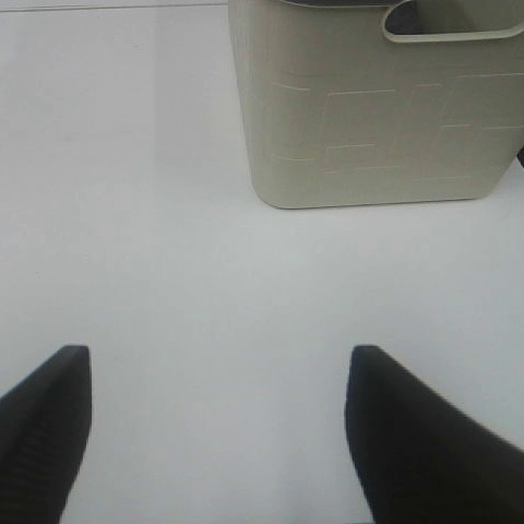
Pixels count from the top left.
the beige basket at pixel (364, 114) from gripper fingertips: 0.31 meters
